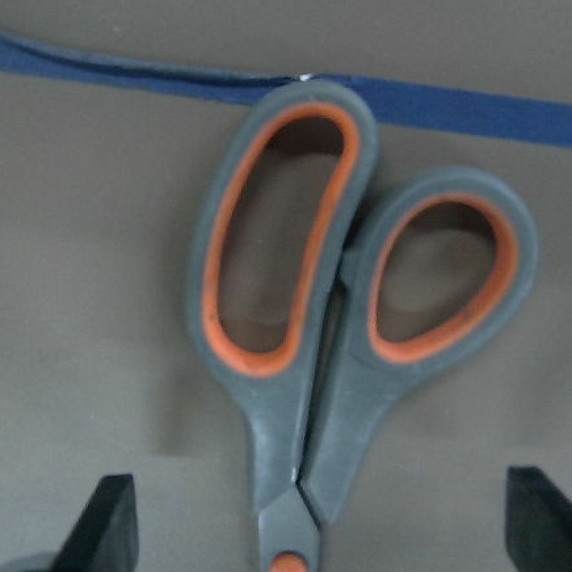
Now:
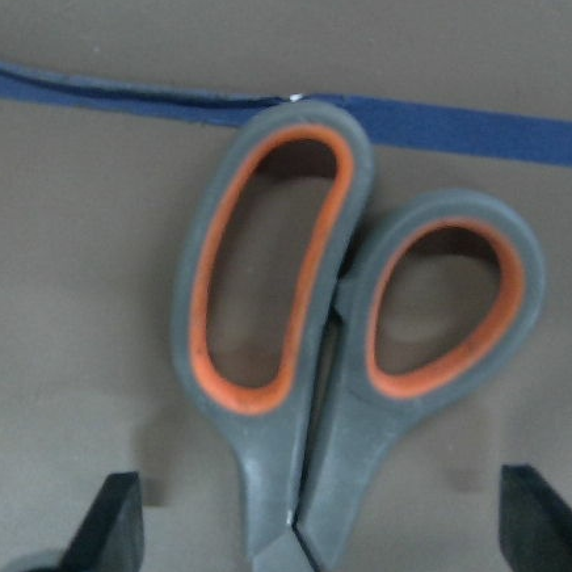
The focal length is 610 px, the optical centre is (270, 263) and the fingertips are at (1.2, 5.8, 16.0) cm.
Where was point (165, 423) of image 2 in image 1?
[178, 383]
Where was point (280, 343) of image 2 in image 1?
[287, 309]
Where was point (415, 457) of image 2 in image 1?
[413, 419]
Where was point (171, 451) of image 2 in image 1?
[182, 411]
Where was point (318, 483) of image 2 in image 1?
[321, 443]
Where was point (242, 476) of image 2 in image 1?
[249, 435]
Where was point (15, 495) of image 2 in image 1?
[35, 452]
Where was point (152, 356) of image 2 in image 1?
[167, 318]
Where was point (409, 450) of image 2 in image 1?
[408, 413]
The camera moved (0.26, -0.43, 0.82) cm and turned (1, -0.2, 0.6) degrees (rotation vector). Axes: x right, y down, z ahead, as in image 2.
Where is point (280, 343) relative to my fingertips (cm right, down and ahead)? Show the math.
In image 1: (287, 309)
Lens distortion: small
With the camera's turn undone = (287, 309) rotated by (-1, 0.2, -0.6) degrees = (290, 320)
Parallax in y = 320 − 343 = -23 px
Pixels from centre = 320 − 263 = 57 px
Depth = (focal length × move down − pixels from centre × move ahead) / parallax = (610 × (-0.43) − 57 × 0.82) / (-23) = (-262.3 − 46.74) / (-23) = -309.04 / (-23) = 13.4 cm
Right of the camera = (x − centre x) × depth / focal length = (280 − 270) × 13.4 / 610 = 0.2 cm
Down from the camera = (y − centre y) × depth / focal length = (343 − 263) × 13.4 / 610 = 1.8 cm
From the fingertips = (right, down, depth) − fingertips = (0.2, 1.8, 13.4) − (1.2, 5.8, 16.0) = (-1.0, -4.0, -2.6) cm
Is that point where the fingertips would close? no
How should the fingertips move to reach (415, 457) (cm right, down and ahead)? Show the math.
In image 1: (413, 419)
Lens distortion: small
With the camera's turn undone = (413, 419) rotated by (-1, 0.2, -0.6) degrees = (418, 429)
Parallax in y = 429 − 457 = -28 px
Pixels from centre = 429 − 263 = 166 px
Depth = (focal length × move down − pixels from centre × move ahead) / parallax = (610 × (-0.43) − 166 × 0.82) / (-28) = (-262.3 − 136.12) / (-28) = -398.42 / (-28) = 14.2 cm
Right of the camera = (x − centre x) × depth / focal length = (415 − 270) × 14.2 / 610 = 3.4 cm
Down from the camera = (y − centre y) × depth / focal length = (457 − 263) × 14.2 / 610 = 4.5 cm
From the fingertips = (right, down, depth) − fingertips = (3.4, 4.5, 14.2) − (1.2, 5.8, 16.0) = (2.2, -1.3, -1.8) cm
Is that point where the fingertips would close? maybe
